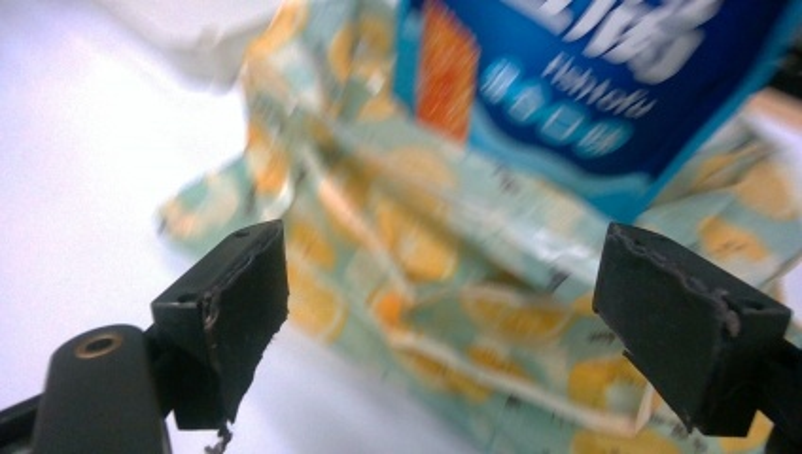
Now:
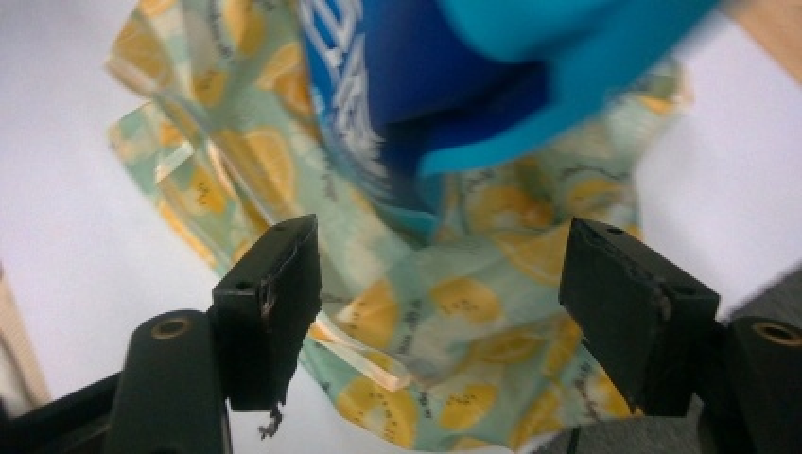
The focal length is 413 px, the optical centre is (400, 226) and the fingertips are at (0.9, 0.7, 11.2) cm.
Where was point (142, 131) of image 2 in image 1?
[214, 195]
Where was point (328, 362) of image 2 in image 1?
[531, 425]
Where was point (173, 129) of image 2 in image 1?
[269, 174]
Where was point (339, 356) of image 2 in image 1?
[543, 410]
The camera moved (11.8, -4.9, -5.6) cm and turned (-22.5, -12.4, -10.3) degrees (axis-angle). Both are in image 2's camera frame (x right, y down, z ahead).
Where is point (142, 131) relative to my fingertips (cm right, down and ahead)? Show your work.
Same point in image 1: (214, 195)
Lens distortion: small
With the camera's turn undone = (214, 195) rotated by (22.5, 12.4, 10.3) degrees = (322, -2)
Disparity in x = 322 - 142 = 180 px
Pixels from centre = 322 - 400 = -78 px
Depth = (focal length * move right - pixels from centre * move ahead) / disparity = (413 * 11.8 - (-78) * (-5.6)) / 180 = (4873.4 - 436.8) / 180 = 4436.6 / 180 = 24.6 cm
Right of the camera = (x - centre x) * depth / focal length = (142 - 400) * 24.6 / 413 = -15.4 cm
Down from the camera = (y - centre y) * depth / focal length = (131 - 226) * 24.6 / 413 = -5.7 cm
From the fingertips = (right, down, depth) - fingertips = (-15.4, -5.7, 24.6) - (0.9, 0.7, 11.2) = (-16.3, -6.4, 13.4) cm
If I closed now, would that point be between the fingertips? no
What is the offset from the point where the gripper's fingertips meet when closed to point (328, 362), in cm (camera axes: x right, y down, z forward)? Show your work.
Same point in image 1: (531, 425)
Lens distortion: small
With the camera's turn undone = (531, 425) rotated by (22.5, 12.4, 10.3) degrees = (593, 285)
Disparity in x = 593 - 328 = 265 px
Pixels from centre = 593 - 400 = 193 px
Depth = (focal length * move right - pixels from centre * move ahead) / disparity = (413 * 11.8 - 193 * (-5.6)) / 265 = (4873.4 - (-1080.8)) / 265 = 5954.2 / 265 = 22.5 cm
Right of the camera = (x - centre x) * depth / focal length = (328 - 400) * 22.5 / 413 = -3.9 cm
Down from the camera = (y - centre y) * depth / focal length = (362 - 226) * 22.5 / 413 = 7.4 cm
From the fingertips = (right, down, depth) - fingertips = (-3.9, 7.4, 22.5) - (0.9, 0.7, 11.2) = (-4.8, 6.7, 11.3) cm
If I closed now, would that point be between the fingertips? no
